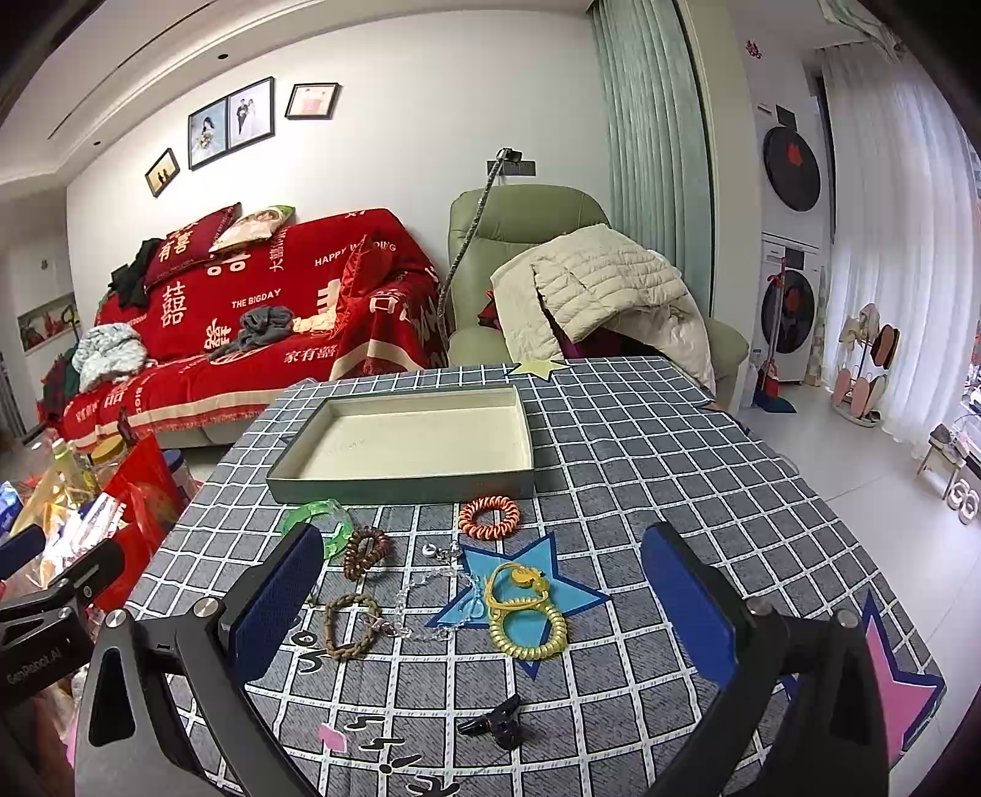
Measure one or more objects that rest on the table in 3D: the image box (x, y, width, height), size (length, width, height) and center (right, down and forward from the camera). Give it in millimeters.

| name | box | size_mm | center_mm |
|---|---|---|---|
| black hair clip | [457, 693, 65, 57] | [39, 29, 17] | [8, 192, 157] |

